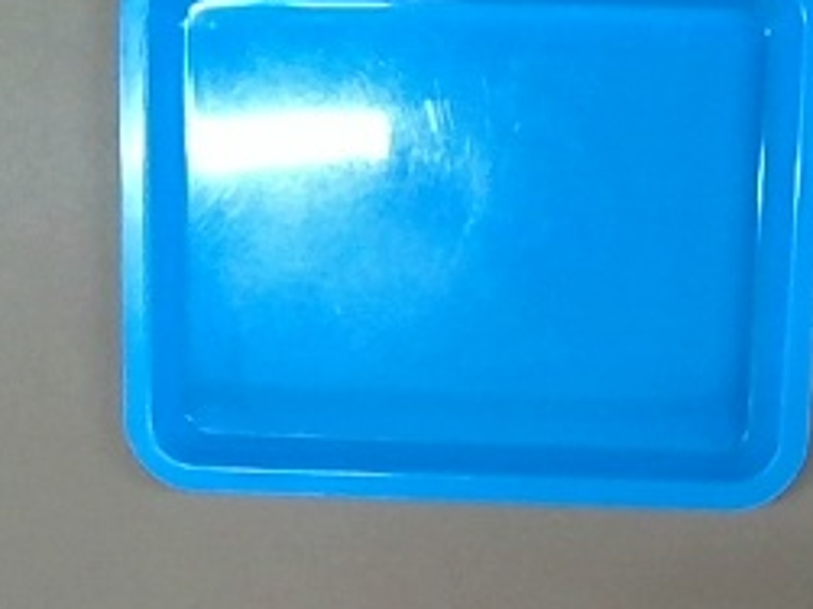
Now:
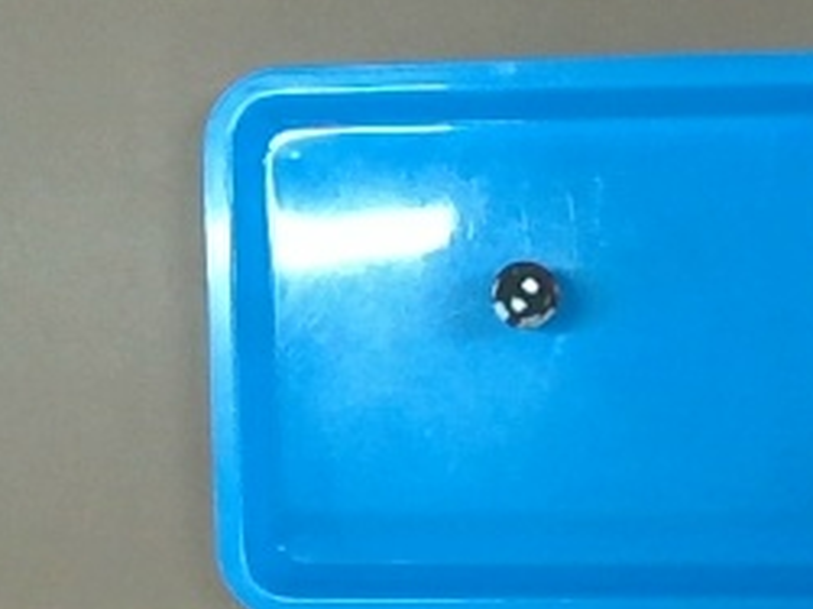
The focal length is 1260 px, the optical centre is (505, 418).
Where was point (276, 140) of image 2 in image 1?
[193, 9]
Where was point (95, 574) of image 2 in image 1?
[3, 439]
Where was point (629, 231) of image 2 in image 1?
[543, 117]
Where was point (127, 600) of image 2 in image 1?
[35, 466]
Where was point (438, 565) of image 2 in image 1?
[344, 440]
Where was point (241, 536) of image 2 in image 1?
[148, 403]
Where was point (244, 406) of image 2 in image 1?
[155, 275]
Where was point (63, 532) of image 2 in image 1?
out of view
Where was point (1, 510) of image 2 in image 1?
out of view
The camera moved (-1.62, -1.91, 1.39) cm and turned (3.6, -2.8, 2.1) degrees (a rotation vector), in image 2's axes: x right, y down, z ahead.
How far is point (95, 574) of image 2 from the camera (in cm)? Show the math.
Same point in image 1: (3, 439)
Lens distortion: small
With the camera's turn undone = (3, 439) rotated by (-3.6, 2.8, -2.1) degrees = (74, 534)
Disparity in y = 534 - 574 = -40 px
Pixels from centre = 534 - 418 = 116 px
Depth = (focal length × move down - pixels from centre × move ahead) / disparity = (1260 × (-1.91) - 116 × 1.39) / (-40) = (-2406.6 - 161.24) / (-40) = -2567.84 / (-40) = 64.2 cm
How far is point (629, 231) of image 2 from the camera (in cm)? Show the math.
Same point in image 1: (543, 117)
Lens distortion: small
With the camera's turn undone = (543, 117) rotated by (-3.6, 2.8, -2.1) degrees = (594, 197)
Disparity in x = 594 - 629 = -35 px
Pixels from centre = 594 - 505 = 89 px
Depth = (focal length × move right - pixels from centre × move ahead) / disparity = (1260 × (-1.62) - 89 × 1.39) / (-35) = (-2041.2 - 123.71) / (-35) = -2164.91 / (-35) = 61.9 cm
